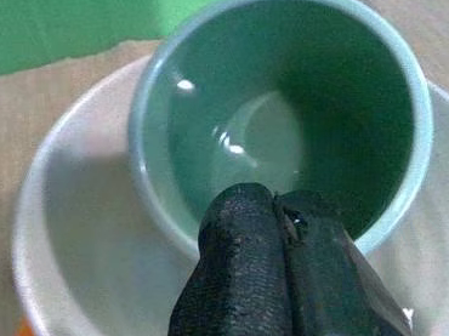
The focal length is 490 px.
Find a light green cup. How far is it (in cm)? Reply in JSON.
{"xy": [286, 89], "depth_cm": 16.8}
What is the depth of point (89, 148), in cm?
19.0
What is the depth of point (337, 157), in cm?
16.0
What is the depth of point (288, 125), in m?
0.172
